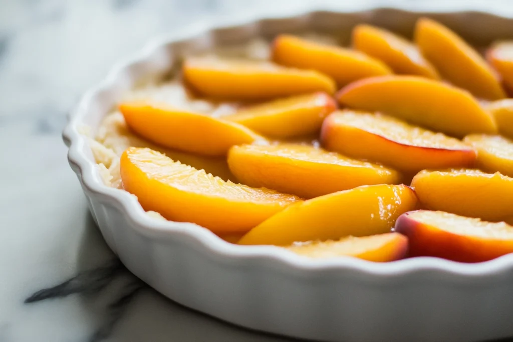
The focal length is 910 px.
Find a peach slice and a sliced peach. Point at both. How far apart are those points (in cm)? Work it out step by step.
Peach slice: pixel (335, 216), depth ≈ 31.9 cm
Sliced peach: pixel (196, 193), depth ≈ 32.4 cm
Offset across the image ≈ 5.0 cm
Depth offset = 32.4 − 31.9 = 0.5 cm
Total distance = √(offset across the image² + depth offset²) = √(5.0² + 0.5²) = 5.0 cm
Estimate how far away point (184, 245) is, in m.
0.308
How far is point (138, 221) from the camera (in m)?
0.313
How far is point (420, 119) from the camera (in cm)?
38.9
